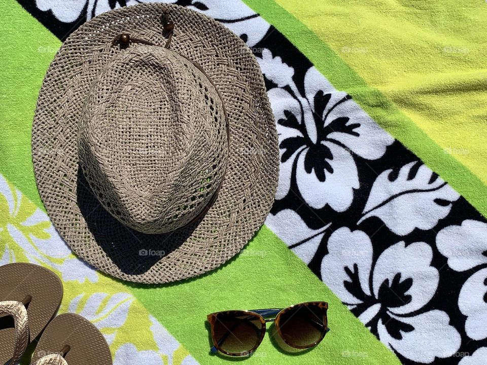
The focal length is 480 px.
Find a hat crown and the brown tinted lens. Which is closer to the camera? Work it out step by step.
Hat crown: at (153, 139), depth ~ 51.4 cm
Brown tinted lens: at (237, 331), depth ~ 61.2 cm
Depths: 51.4 < 61.2
Answer: hat crown
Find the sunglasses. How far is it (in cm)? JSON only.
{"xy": [253, 327], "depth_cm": 61.4}
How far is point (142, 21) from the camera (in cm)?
57.7
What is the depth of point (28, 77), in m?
0.623
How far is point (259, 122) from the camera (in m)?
0.590
